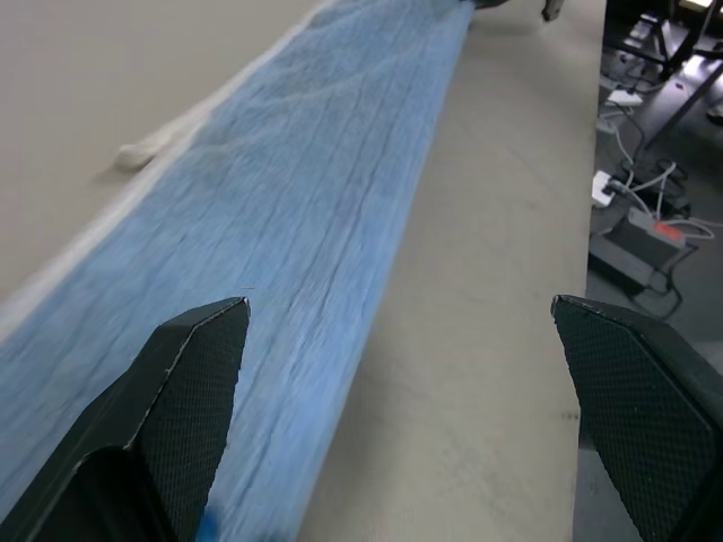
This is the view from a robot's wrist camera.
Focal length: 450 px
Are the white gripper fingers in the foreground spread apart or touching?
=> The gripper fingers are black, not white, and they're spread apart.
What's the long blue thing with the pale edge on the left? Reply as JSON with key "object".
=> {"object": "cloth"}
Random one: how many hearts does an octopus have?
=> Three hearts
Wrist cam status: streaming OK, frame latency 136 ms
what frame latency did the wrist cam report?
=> The wrist cam reported a frame latency of 136 ms.
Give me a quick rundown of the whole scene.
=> A blue cloth with a whitish edge lies across a beige tabletop, with two black gripper fingers in the foreground. Past the table edge on the right, there's a dark floor with tangled cables, white plug-like blocks and a grey box.
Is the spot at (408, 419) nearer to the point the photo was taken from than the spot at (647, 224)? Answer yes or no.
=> yes
